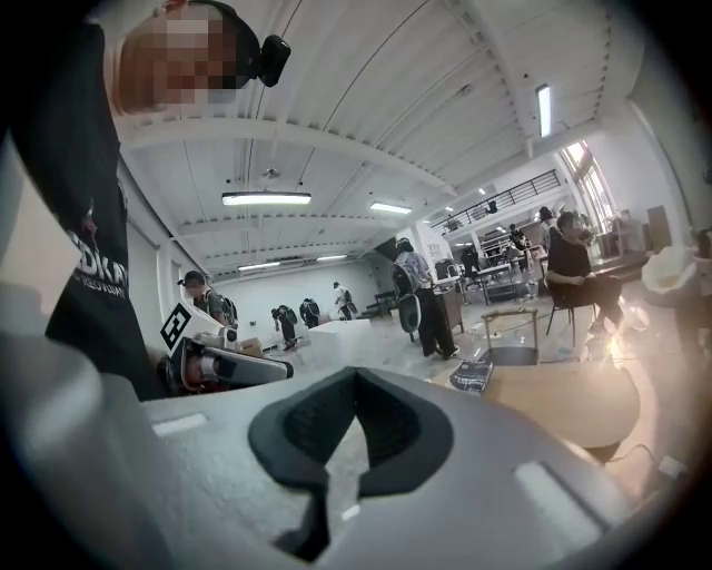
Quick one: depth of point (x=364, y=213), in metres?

3.952 metres

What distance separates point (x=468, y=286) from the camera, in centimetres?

447.5 centimetres

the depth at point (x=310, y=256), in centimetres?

502.7 centimetres

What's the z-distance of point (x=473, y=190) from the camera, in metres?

3.248 metres

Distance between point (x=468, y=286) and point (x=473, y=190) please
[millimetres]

2674 millimetres

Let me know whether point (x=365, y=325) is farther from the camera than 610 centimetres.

no

